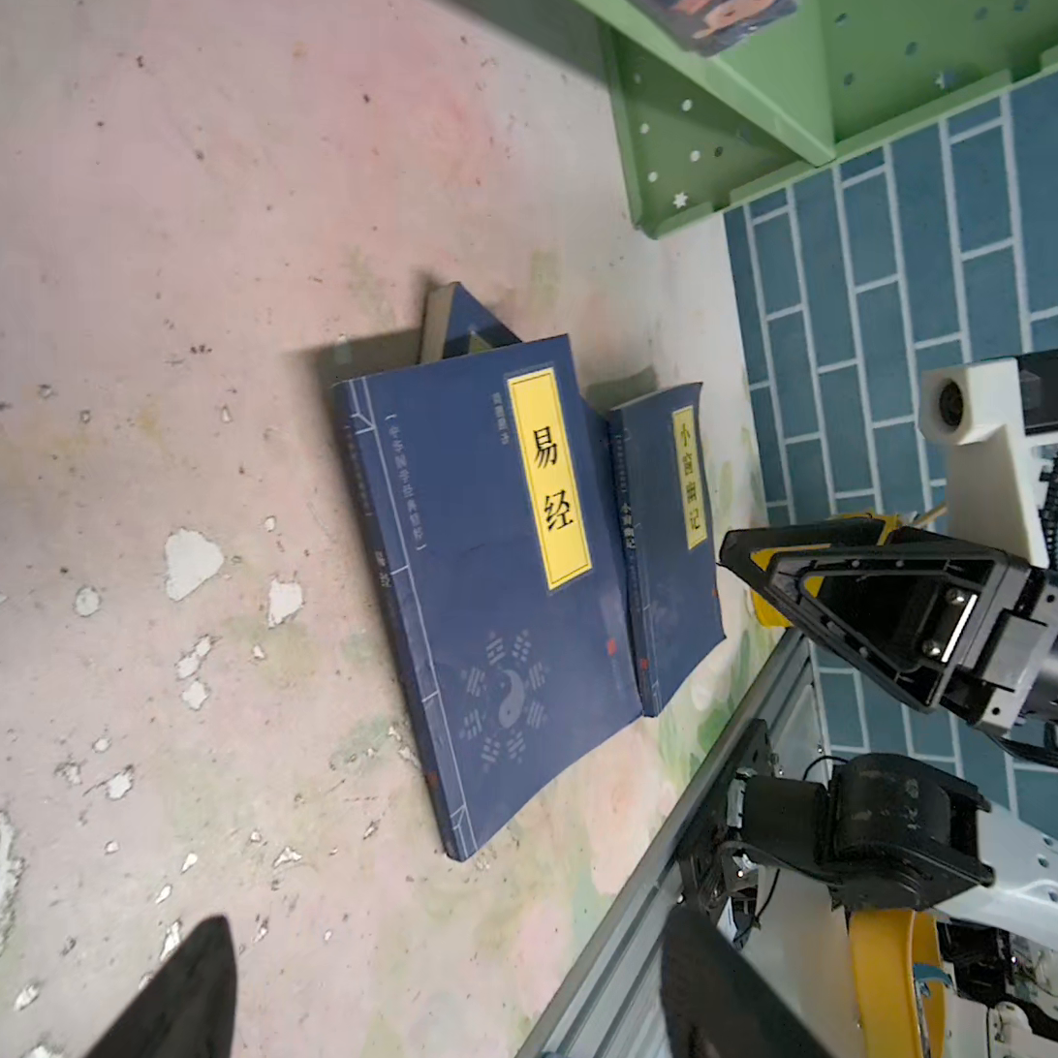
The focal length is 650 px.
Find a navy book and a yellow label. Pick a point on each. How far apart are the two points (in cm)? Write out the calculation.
Navy book: at (468, 438), depth ≈ 26.8 cm
Yellow label: at (533, 389), depth ≈ 29.5 cm
Offset in the image plane ≈ 4.0 cm
Depth offset = 29.5 - 26.8 = 2.7 cm
Total distance = √(offset in the image plane² + depth offset²) = √(4.0² + 2.7²) = 4.8 cm
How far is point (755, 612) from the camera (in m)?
0.62
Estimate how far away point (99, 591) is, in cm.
18.0
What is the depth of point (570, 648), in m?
0.31
